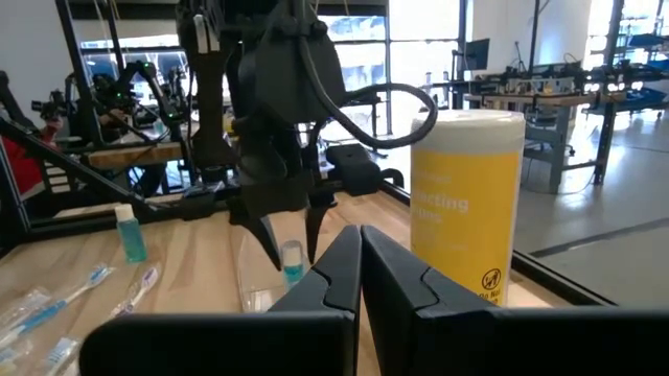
**The white lid at pixel x=473, y=134 or the white cap at pixel x=291, y=260: which one is nearer the camera?**
The white lid, by the look of it.

**Depth check: which is nearer the camera, the point at x=570, y=112 or the point at x=522, y=125?**
It's the point at x=522, y=125.

**The white lid at pixel x=473, y=134 to the white cap at pixel x=291, y=260, how far?**
About 0.7 ft apart.

**Camera-to-point at x=568, y=128 range?**
Roughly 9.1 ft.

**How much farther into the scene does the point at x=570, y=43 lie than the point at x=198, y=230?**
10.6 ft more distance.

**what is distance of the point at x=579, y=262 to the camera**
About 6.3 ft from the camera.

**need distance the point at x=198, y=230 to the point at x=348, y=56**
About 15.1 ft.

